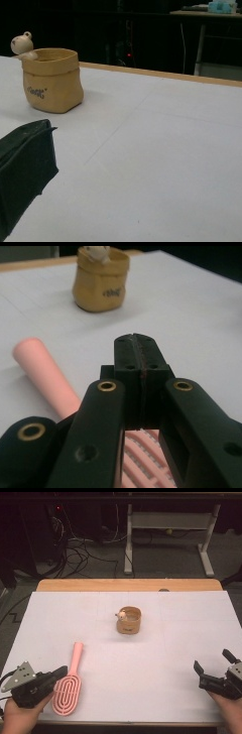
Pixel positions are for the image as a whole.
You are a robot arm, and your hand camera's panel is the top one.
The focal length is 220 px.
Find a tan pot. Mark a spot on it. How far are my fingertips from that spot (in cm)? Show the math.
Where the fingertips would meet: at (160, 133), depth ≈ 11.2 cm
Tan pot: at (52, 80), depth ≈ 28.8 cm
Forward = object depth - fingertip depth = 28.8 - 11.2 = 17.6 cm
Right of the fingertips ≈ -12.7 cm
Down from the fingertips ≈ -6.0 cm
Total distance = √(forward² + right² + down²) = √(17.6² + (-12.7)² + (-6.0)²) = 22.5 cm
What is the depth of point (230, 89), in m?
0.398
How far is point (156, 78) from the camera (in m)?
0.450
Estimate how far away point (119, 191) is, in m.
0.192
